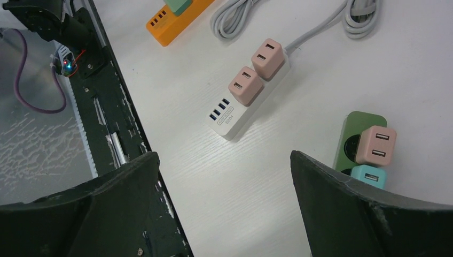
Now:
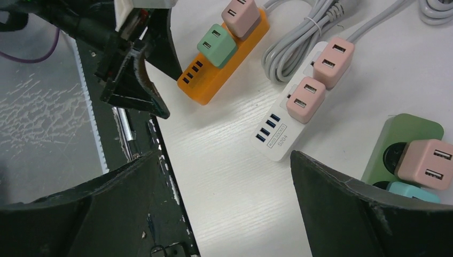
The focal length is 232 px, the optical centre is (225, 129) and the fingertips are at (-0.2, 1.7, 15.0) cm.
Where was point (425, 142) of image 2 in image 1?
[369, 129]
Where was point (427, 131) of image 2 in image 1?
[374, 123]
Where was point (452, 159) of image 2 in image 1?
[389, 139]
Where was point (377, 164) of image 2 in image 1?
[340, 155]
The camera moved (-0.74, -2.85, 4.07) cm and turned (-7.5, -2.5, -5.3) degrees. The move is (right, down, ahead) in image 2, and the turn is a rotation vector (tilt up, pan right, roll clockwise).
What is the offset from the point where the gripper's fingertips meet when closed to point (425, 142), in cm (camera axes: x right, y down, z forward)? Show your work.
Same point in image 1: (369, 129)
Lens distortion: small
Corrected for the turn = (369, 129) rotated by (7.5, 2.5, 5.3) degrees = (385, 112)
Shift in x = 385 − 425 = -40 px
Pixels from centre = 385 − 225 = 160 px
Depth = (focal length × move right − pixels from centre × move ahead) / shift = (232 × (-0.74) − 160 × 4.07) / (-40) = (-171.68 − 651.2) / (-40) = -822.88 / (-40) = 20.6 cm
Right of the camera ≈ 18.0 cm
Down from the camera ≈ 1.1 cm
Offset = (right, down, depth) − fingertips = (18.0, 1.1, 20.6) − (-0.2, 1.7, 15.0) = (18.2, -0.6, 5.6) cm
Would closing now pinch that exact spot? no
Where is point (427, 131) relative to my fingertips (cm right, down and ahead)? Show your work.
Same point in image 1: (374, 123)
Lens distortion: small
Corrected for the turn = (374, 123) rotated by (7.5, 2.5, 5.3) degrees = (391, 107)
Shift in x = 391 − 427 = -36 px
Pixels from centre = 391 − 225 = 166 px
Depth = (focal length × move right − pixels from centre × move ahead) / shift = (232 × (-0.74) − 166 × 4.07) / (-36) = (-171.68 − 675.62) / (-36) = -847.3 / (-36) = 23.5 cm
Right of the camera ≈ 20.8 cm
Down from the camera ≈ 0.2 cm
Offset = (right, down, depth) − fingertips = (20.8, 0.2, 23.5) − (-0.2, 1.7, 15.0) = (21.0, -1.5, 8.5) cm
Would closing now pinch that exact spot? no
